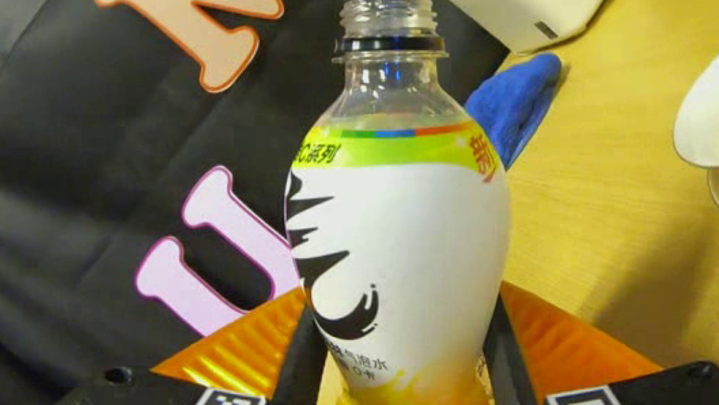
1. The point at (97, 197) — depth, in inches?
24.3 in
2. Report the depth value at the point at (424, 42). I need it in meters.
0.091 m
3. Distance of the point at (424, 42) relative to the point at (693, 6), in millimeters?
321 mm
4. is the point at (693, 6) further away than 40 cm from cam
no
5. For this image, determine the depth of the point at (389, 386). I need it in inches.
4.3 in
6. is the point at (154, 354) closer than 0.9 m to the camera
yes
